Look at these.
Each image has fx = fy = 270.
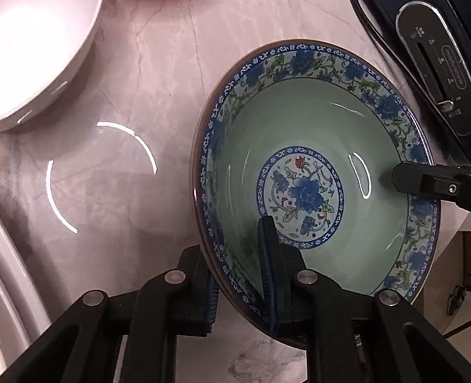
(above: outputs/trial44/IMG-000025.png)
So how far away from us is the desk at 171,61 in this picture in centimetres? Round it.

14

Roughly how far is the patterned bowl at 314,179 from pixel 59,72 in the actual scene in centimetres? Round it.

14

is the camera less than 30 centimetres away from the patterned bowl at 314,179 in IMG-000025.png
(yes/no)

yes

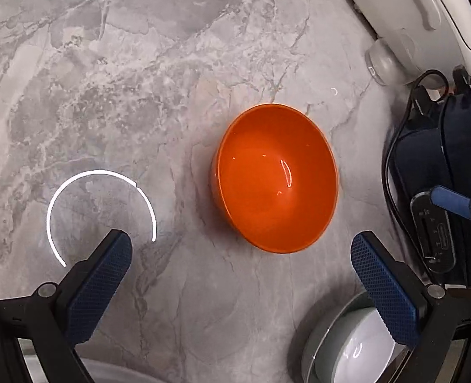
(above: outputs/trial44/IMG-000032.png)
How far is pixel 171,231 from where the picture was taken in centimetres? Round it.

20

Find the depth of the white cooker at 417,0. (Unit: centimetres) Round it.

25

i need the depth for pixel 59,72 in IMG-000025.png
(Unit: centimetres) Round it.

8

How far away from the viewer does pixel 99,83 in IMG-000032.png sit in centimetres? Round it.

18

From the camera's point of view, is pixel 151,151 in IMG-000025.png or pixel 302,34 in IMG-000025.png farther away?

pixel 302,34 in IMG-000025.png

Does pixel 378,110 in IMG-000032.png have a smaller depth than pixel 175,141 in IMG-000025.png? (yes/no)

no

